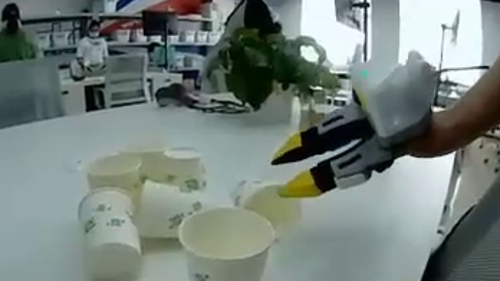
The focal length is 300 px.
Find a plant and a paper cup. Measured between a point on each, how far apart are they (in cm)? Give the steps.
Plant: at (259, 62), depth ≈ 82.0 cm
Paper cup: at (165, 205), depth ≈ 32.1 cm
Offset across the image ≈ 35.5 cm
Depth offset = 82.0 - 32.1 = 49.9 cm
Distance = √(offset across the image² + depth offset²) = √(35.5² + 49.9²) = 61.2 cm
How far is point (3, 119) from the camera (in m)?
1.082
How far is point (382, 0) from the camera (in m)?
4.693
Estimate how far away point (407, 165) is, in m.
0.590
